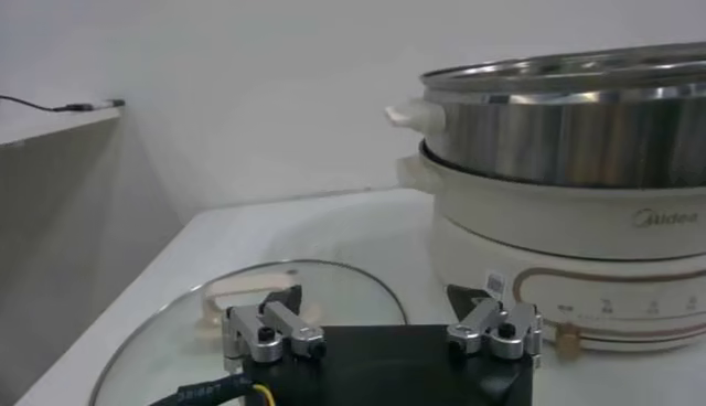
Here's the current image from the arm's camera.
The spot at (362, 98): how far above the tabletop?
17.3 cm
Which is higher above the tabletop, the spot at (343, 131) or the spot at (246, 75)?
the spot at (246, 75)
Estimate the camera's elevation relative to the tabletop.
24.6 cm
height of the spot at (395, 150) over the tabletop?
7.2 cm
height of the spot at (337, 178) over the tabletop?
3.2 cm
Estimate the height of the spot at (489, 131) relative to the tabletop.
18.4 cm
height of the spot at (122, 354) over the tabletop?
0.0 cm
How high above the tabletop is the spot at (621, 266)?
8.8 cm
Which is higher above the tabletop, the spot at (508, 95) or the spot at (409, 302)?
the spot at (508, 95)
